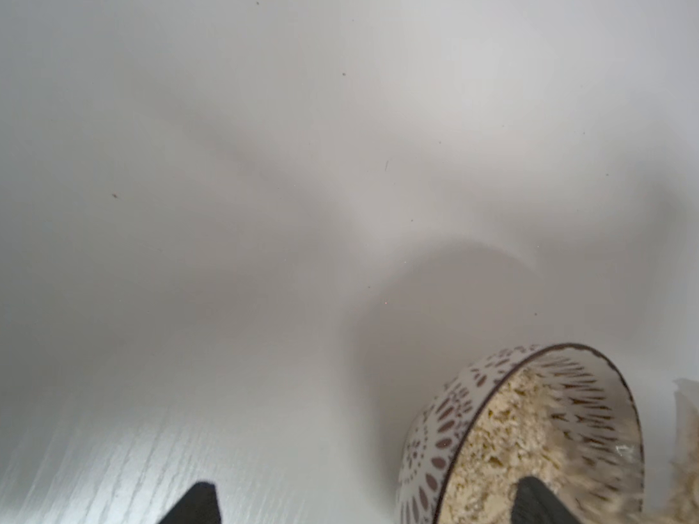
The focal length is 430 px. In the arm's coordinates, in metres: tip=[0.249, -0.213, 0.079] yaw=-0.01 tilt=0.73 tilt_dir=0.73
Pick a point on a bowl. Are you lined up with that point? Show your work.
Bowl: pixel (595, 417)
Spot straight below the gripper: (269, 399)
Gap right in the image: about 0.118 m
Gap up in the image: about -0.015 m
Image right, in the arm's axes = (cos(yaw), sin(yaw)) = (cos(-0.01), sin(-0.01)) = (1.000, -0.010)
Image up, in the arm's axes = (-sin(yaw), cos(yaw)) = (0.010, 1.000)
Move = gap right * image right + gap up * image up = 0.118 * (1.000, -0.010) + (-0.015) * (0.010, 1.000) = (0.118, -0.016) m
Goal = tip + move = (0.249, -0.213) + (0.118, -0.016) = (0.367, -0.229) m
Length of the move = sqrt(0.118^2 + (-0.016)^2) = 0.119 m
Lined up (within 0.02 m)? 0.119 >= 0.02, so no
